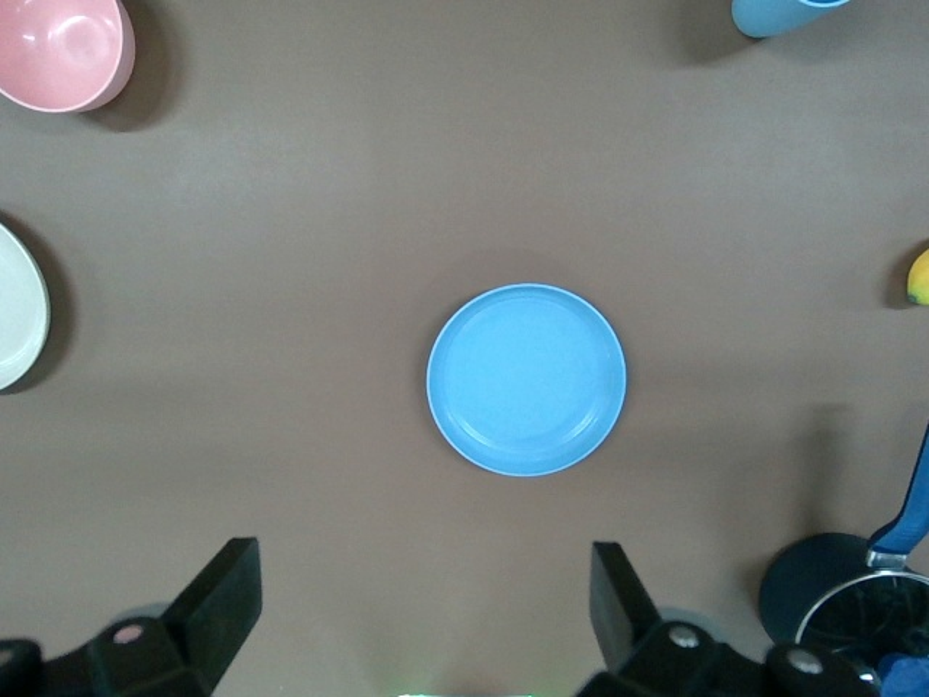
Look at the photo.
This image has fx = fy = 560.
### State the lateral offset of the blue plate located at (524, 378) with respect to the gripper tips. I need it in inches. No need to be exact. Just the number. Use signs: + is right.
3

